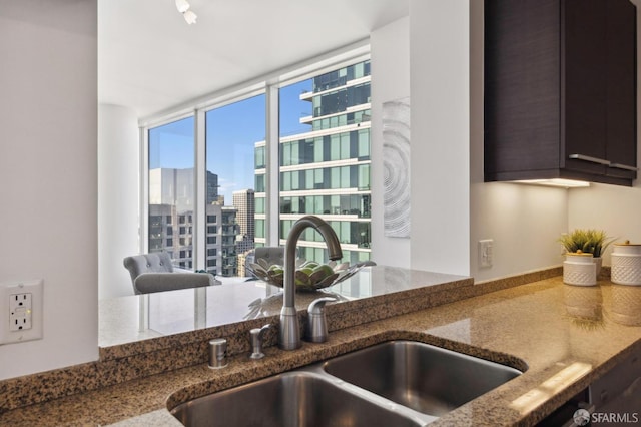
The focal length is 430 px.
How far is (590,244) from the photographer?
215 centimetres

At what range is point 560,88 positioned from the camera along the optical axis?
170cm

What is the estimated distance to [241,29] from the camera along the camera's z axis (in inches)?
137

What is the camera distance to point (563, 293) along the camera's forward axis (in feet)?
6.19

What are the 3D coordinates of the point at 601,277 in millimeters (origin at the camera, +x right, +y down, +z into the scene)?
(1504, 340, 2299)

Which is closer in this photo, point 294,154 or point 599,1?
point 599,1

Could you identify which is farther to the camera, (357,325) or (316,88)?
(316,88)

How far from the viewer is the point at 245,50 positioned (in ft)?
13.0

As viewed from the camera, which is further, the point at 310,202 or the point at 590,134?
the point at 310,202

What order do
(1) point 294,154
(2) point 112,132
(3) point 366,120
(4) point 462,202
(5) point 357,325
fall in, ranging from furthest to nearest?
(2) point 112,132 → (1) point 294,154 → (3) point 366,120 → (4) point 462,202 → (5) point 357,325

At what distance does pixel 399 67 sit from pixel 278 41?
1.10 m

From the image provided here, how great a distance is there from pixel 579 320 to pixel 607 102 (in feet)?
3.82

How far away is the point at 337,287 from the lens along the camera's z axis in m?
1.62

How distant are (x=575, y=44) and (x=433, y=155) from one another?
72cm

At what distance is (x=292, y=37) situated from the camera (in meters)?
3.68

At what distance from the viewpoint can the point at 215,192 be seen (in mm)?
5633

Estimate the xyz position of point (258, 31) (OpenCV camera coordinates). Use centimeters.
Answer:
(-51, -150, 354)

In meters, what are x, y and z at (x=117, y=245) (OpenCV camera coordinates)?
(-2.85, 0.44, 6.03)

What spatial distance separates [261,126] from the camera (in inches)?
191

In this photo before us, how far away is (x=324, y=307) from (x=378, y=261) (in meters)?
2.41

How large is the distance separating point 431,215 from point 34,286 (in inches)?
60.9

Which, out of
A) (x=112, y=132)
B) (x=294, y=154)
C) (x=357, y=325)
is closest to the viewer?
(x=357, y=325)

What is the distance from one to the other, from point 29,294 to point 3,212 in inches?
5.9
